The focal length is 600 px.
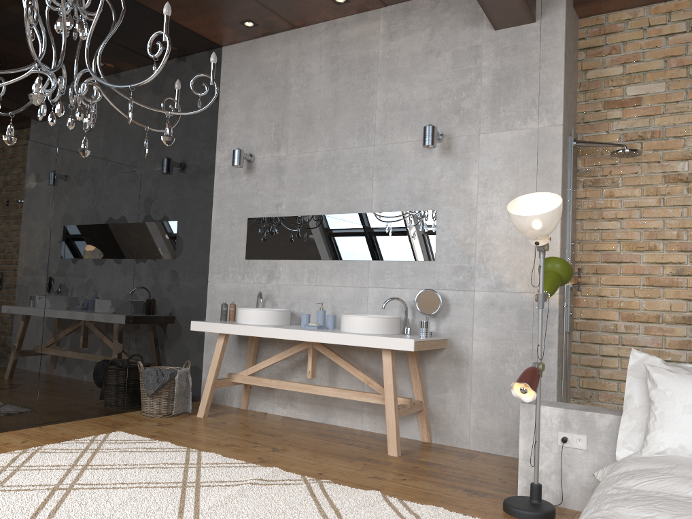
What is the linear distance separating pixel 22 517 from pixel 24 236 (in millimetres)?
2204

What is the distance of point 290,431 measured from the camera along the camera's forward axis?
14.8 ft

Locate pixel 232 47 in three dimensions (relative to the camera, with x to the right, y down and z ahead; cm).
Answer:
(-107, -201, 572)

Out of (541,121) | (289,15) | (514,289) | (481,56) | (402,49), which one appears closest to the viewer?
(541,121)

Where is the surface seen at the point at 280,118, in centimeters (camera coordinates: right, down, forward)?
(-58, -125, 534)

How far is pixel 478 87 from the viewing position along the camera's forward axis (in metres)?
4.37

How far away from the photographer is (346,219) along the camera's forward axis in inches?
192

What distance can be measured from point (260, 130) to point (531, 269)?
2750 millimetres

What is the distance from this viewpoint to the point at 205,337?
221 inches

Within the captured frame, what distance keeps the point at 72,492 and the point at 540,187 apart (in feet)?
9.60

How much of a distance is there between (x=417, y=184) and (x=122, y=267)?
8.00ft

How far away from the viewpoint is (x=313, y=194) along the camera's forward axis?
5080 mm

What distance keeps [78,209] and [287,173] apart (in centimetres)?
171

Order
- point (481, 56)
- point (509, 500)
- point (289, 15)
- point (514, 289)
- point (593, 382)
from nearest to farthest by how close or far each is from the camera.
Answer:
1. point (509, 500)
2. point (593, 382)
3. point (514, 289)
4. point (481, 56)
5. point (289, 15)

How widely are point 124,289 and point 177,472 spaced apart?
6.58ft

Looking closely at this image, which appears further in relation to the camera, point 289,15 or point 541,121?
point 289,15

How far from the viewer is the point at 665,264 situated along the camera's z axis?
3078 millimetres

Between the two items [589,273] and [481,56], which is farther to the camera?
[481,56]

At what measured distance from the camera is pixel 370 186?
4.78 m

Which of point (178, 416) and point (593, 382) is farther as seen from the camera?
point (178, 416)

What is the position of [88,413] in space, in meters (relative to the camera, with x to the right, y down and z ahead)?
(-1.96, 1.17, 4.58)

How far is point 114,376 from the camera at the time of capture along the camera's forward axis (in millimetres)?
4782

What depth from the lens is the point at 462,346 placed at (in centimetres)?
428
